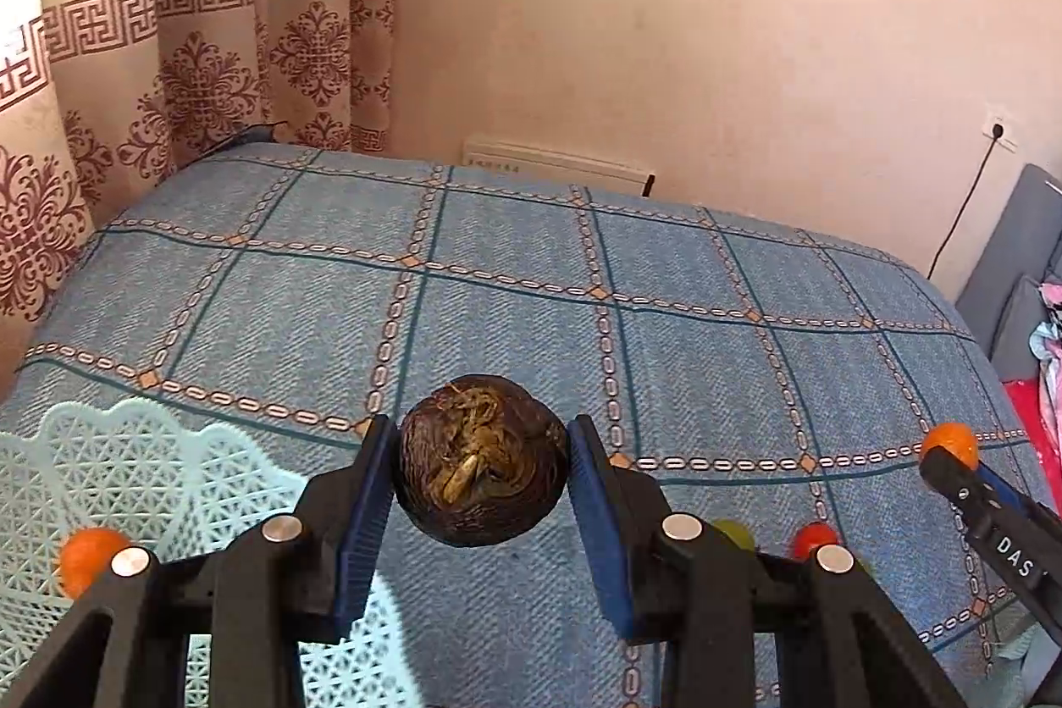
Suppose a sheet of paper hides the photo's right half. Would most of the red fruit @ (809, 539) be hidden?
Yes.
Panning which way, left or right, would be a mistake if you want the small orange @ (89, 554) centred in the shot?
Right.
If tape were laid horizontally from the left edge of the picture, which would it reach using less tape, the dark brown round fruit @ (482, 468) or the red fruit @ (809, 539)?
The dark brown round fruit.
Is the horizontal gap from the small orange @ (89, 554) to the left edge bigger than half the image width?
No.
